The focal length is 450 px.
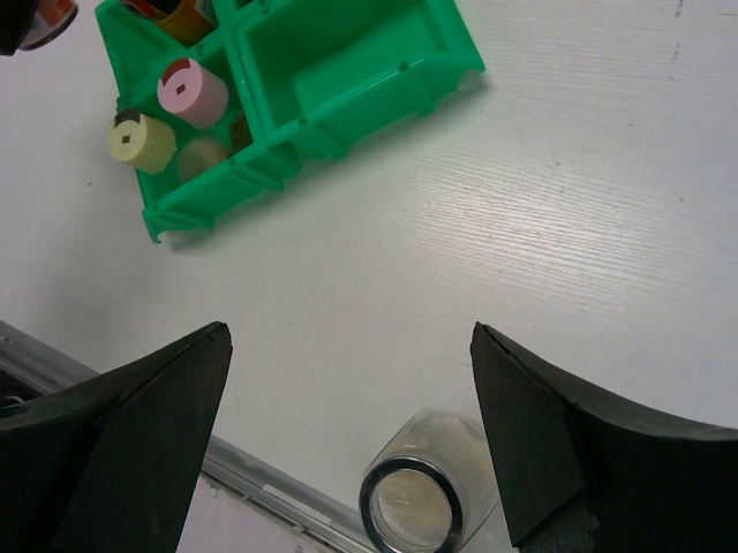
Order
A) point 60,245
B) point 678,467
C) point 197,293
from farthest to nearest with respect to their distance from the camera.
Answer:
point 60,245
point 197,293
point 678,467

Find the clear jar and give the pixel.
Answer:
(415, 507)

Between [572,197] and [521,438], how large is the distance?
11.84 inches

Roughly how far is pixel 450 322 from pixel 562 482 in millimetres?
302

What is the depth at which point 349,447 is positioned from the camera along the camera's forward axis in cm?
40.3

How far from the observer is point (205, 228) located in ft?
1.582

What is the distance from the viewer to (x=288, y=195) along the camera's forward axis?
0.449 meters

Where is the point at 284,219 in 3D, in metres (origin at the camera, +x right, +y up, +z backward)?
(-0.084, 0.063, -0.448)

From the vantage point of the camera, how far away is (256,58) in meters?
0.387

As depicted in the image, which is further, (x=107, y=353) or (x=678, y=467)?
(x=107, y=353)

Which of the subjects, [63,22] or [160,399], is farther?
[63,22]

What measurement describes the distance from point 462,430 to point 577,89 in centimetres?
29.1

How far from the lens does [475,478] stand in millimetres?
350

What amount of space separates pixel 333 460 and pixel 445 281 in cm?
19.0

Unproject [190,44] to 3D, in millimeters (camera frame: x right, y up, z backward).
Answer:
(-172, 230, -430)

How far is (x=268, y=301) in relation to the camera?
447 millimetres

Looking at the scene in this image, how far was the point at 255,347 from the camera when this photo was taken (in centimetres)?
44.8

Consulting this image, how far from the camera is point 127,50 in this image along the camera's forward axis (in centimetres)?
50.3
